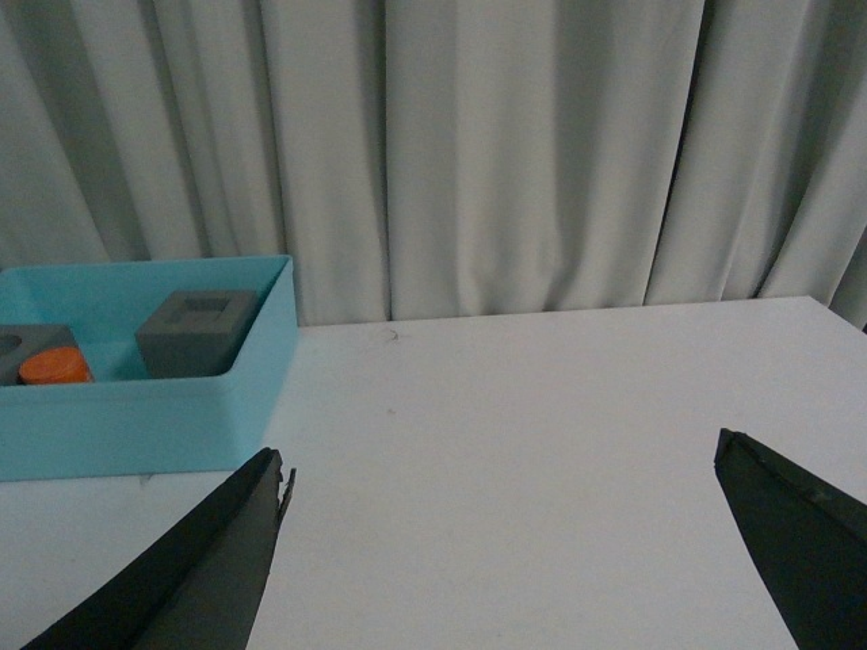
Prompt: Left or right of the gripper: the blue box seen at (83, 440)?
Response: left

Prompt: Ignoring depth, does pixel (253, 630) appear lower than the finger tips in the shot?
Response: yes

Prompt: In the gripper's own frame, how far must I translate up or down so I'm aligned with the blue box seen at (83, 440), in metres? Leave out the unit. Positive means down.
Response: 0.219

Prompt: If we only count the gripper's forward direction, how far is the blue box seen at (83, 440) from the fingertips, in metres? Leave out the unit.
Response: 0.248

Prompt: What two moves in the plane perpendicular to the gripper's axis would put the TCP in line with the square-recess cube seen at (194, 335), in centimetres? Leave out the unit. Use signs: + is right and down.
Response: [-22.6, 17.7]

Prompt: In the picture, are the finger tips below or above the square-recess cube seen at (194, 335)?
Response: below

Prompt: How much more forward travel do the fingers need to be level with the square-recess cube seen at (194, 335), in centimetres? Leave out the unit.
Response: 34.3

